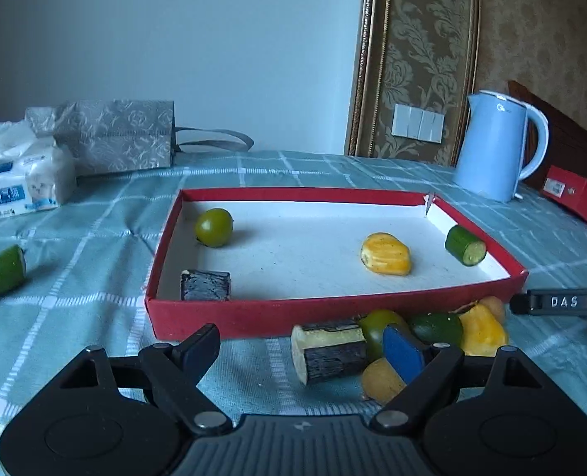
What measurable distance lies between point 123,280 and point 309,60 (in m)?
0.71

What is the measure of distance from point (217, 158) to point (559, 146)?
1.36m

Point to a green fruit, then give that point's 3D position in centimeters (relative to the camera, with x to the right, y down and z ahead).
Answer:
(213,227), at (-7.0, -0.9, 26.6)

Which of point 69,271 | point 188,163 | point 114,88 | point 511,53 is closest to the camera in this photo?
point 69,271

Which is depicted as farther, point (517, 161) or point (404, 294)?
point (517, 161)

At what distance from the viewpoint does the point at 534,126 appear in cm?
82.5

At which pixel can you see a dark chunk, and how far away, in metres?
[205,286], 0.177 metres

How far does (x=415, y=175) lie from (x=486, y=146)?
0.18 metres

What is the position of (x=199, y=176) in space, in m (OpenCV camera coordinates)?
(-0.148, -0.098, 0.470)

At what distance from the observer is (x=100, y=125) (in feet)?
1.39

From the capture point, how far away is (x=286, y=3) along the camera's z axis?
62.3 cm

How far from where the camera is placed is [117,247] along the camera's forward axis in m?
0.27

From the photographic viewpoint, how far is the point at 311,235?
1.041ft

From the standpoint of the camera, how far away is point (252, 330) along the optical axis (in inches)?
7.17

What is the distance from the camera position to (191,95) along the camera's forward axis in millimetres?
689

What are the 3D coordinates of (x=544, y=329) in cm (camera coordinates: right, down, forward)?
(23.1, 8.1, 20.7)

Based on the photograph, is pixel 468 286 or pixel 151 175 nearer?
pixel 468 286

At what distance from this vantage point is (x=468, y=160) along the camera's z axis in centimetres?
59.2

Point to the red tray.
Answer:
(263,316)

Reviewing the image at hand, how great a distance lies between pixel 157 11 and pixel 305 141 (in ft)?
1.77
